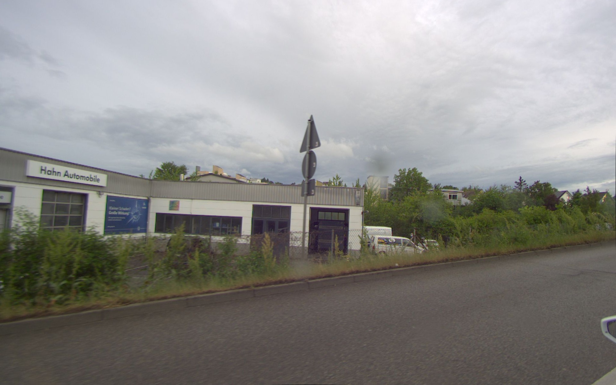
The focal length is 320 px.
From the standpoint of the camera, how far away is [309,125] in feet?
21.7

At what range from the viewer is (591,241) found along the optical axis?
39.2 feet

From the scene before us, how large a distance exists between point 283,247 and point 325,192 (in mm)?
17616

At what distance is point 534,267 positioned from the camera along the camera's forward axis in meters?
7.25

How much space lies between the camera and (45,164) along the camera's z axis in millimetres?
16403

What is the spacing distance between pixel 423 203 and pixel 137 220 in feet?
103

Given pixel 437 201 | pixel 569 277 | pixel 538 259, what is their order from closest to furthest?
pixel 569 277
pixel 538 259
pixel 437 201

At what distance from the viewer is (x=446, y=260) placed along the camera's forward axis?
7.55 m

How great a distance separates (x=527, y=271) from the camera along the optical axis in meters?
6.85

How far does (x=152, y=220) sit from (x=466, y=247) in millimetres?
24255

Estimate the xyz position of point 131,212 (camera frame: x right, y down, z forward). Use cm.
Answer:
(-1353, 129, 2392)

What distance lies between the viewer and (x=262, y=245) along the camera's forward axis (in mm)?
6584

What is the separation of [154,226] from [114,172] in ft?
18.5

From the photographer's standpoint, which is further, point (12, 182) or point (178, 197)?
point (178, 197)

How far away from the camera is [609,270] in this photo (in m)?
6.97

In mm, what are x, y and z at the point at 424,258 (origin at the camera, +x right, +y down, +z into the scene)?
(2636, 1416, 7300)

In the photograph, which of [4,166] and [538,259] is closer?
[538,259]

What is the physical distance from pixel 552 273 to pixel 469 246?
81.8 inches

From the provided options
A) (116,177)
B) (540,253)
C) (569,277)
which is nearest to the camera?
(569,277)

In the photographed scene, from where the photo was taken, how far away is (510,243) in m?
9.33

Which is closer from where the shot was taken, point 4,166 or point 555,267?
point 555,267

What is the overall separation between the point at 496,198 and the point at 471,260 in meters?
79.1

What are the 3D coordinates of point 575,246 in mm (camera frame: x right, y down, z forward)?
(8973, 1695, 10681)
